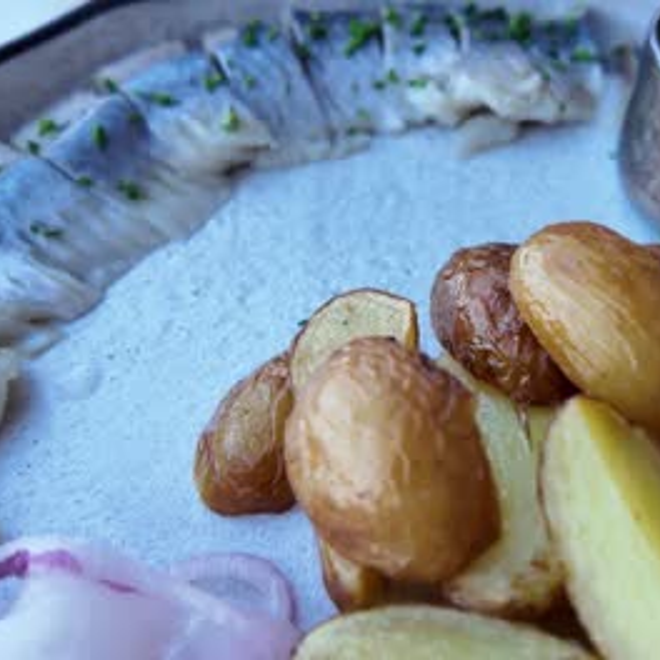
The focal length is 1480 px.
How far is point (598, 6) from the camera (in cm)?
39.3
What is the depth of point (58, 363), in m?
0.300
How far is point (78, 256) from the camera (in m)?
0.321
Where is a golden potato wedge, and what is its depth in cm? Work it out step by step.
Location: (521, 518)
Edges: (493, 388), (518, 616)
Apparent size = √((518 - 493)² + (616 - 388)²) = 229 px
Actual size ≈ 3.5 cm
Depth = focal length · actual size / apparent size = 1480 · 3.5 / 229 = 22.6 cm
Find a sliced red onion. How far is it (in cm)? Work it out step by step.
Location: (241, 581)
Edges: (178, 563), (293, 601)
Apparent size = √((293 - 178)² + (601 - 563)²) = 121 px
Actual size ≈ 2.1 cm
Depth = focal length · actual size / apparent size = 1480 · 2.1 / 121 = 25.7 cm
